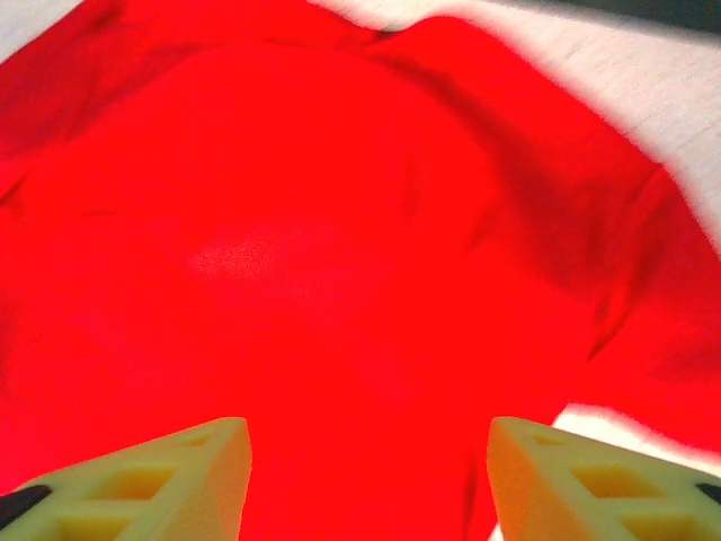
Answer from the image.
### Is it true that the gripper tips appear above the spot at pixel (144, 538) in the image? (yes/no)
Yes

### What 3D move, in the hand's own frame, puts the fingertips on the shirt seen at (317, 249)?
3.2 cm left, 4.0 cm down, 19.6 cm forward

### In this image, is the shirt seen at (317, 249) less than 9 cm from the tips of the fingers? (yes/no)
No

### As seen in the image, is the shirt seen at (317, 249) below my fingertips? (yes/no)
No

